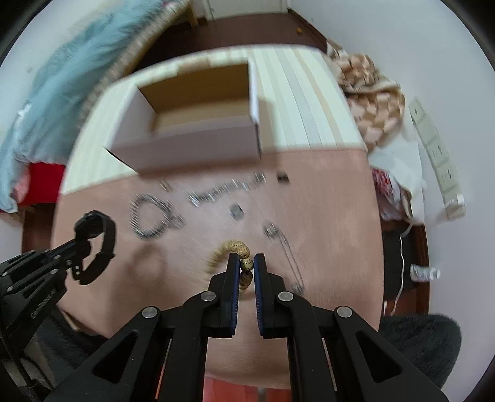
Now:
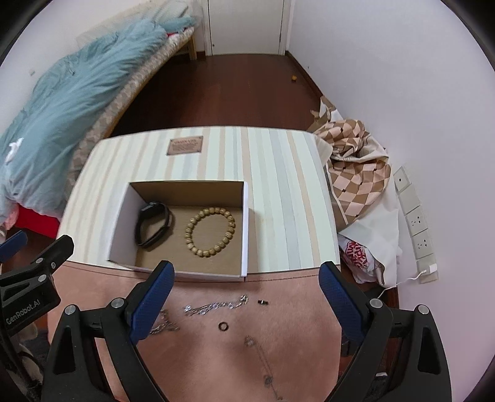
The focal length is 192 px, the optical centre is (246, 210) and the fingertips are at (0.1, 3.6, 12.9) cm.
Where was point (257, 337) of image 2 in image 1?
[280, 225]
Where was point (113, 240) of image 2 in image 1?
[119, 126]
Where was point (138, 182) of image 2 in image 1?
[147, 86]
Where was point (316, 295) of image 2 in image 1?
[344, 172]
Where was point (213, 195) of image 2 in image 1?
[220, 90]
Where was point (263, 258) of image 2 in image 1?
[279, 136]
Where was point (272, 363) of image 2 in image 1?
[302, 262]
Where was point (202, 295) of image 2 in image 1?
[211, 179]
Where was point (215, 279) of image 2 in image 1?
[225, 152]
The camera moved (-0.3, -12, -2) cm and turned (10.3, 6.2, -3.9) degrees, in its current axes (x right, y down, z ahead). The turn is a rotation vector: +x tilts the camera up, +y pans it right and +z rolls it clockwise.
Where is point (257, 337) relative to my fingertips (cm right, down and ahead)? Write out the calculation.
In image 1: (280, 225)
Lens distortion: too large to triangulate
Estimated depth: about 21.9 cm
Right of the camera: about 1.6 cm
Down from the camera: about 17.4 cm
From the fingertips = (right, down, depth) - fingertips = (1.6, 17.4, 21.9) - (0.1, 3.6, 12.9) = (1.5, 13.8, 9.0) cm
Between the fingers? no
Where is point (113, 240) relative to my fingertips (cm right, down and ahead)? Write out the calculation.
In image 1: (119, 126)
Lens distortion: too large to triangulate
Estimated depth: about 20.6 cm
Right of the camera: about -17.6 cm
Down from the camera: about 3.9 cm
From the fingertips = (right, down, depth) - fingertips = (-17.6, 3.9, 20.6) - (0.1, 3.6, 12.9) = (-17.7, 0.3, 7.7) cm
Between the fingers? no
